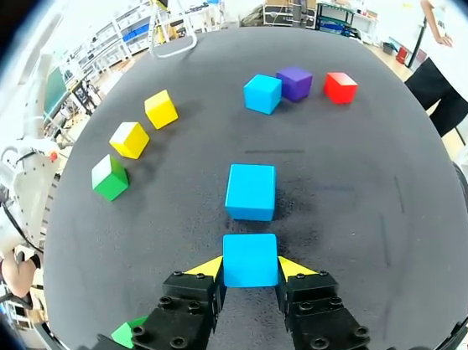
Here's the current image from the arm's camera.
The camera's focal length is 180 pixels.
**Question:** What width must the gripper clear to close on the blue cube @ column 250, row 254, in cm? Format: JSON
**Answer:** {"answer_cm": 2.9}

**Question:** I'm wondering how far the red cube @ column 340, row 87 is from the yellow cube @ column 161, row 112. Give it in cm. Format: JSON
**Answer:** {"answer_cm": 20.5}

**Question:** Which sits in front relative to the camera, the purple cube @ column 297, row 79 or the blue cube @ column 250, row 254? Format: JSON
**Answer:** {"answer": "blue cube"}

